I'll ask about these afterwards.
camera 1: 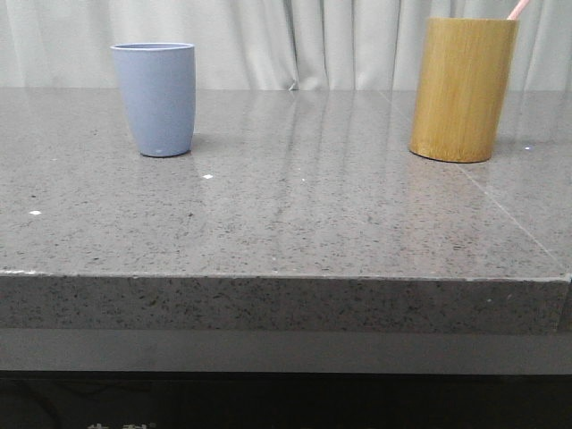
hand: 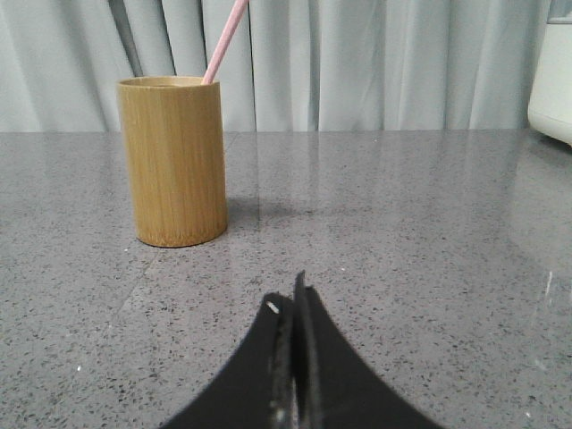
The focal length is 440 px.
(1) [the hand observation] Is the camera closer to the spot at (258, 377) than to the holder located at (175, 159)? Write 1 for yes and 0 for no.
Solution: 1
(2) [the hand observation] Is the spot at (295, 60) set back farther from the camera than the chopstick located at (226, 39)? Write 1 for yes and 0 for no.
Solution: 1
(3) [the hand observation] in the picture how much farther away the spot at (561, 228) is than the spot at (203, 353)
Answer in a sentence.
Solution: The spot at (561, 228) is farther from the camera than the spot at (203, 353) by 13.9 cm.
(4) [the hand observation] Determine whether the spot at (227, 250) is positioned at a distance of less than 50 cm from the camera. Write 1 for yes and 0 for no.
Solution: 1
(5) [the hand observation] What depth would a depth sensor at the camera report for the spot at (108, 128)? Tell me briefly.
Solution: The depth at the spot at (108, 128) is 78.8 cm.
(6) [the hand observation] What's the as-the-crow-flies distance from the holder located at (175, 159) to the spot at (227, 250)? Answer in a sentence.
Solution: Measured point to point, the holder located at (175, 159) and the spot at (227, 250) are 8.5 cm apart.
